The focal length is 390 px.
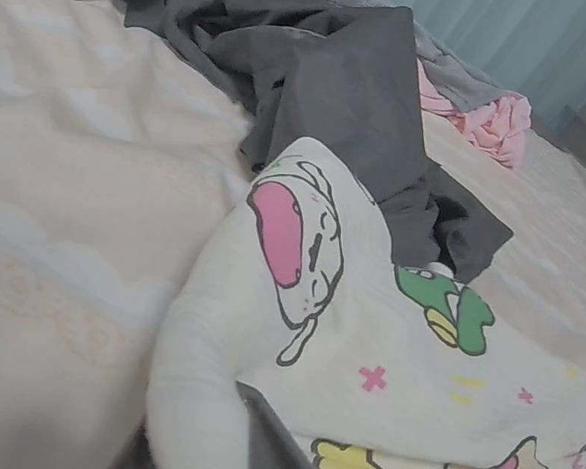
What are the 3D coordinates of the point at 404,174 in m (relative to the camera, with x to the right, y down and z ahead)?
(0.054, -0.027, 0.184)

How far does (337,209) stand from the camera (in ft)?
0.380

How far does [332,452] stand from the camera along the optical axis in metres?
0.099

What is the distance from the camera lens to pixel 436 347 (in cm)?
11.7

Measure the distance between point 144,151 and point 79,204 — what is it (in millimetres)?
44

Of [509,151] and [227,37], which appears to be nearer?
[227,37]

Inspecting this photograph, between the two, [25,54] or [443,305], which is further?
[25,54]

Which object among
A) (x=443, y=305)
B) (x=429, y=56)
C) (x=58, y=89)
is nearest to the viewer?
(x=443, y=305)

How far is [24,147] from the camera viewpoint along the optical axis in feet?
0.409

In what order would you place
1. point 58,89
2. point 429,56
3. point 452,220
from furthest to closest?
1. point 429,56
2. point 452,220
3. point 58,89

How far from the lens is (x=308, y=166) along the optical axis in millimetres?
117

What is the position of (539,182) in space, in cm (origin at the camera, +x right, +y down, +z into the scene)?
(48.2, -8.8, 71.1)

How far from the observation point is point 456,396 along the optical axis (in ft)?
0.368

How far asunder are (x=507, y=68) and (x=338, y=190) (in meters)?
1.743

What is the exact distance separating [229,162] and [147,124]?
47mm

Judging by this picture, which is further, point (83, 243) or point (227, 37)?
point (227, 37)

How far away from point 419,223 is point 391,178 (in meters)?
0.026

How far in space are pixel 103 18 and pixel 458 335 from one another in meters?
0.293

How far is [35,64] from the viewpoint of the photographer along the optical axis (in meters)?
0.164

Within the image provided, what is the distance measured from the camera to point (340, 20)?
238mm

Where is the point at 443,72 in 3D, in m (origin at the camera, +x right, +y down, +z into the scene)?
(0.231, -0.232, 0.545)

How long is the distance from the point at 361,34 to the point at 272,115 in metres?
0.067

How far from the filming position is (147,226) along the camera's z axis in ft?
0.455
